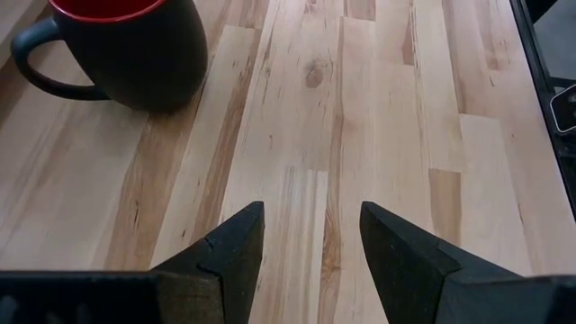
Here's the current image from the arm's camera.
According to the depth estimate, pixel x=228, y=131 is 27.7 cm from the camera.
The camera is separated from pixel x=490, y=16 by 37.6 cm.
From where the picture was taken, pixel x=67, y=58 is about 29.9 cm away.
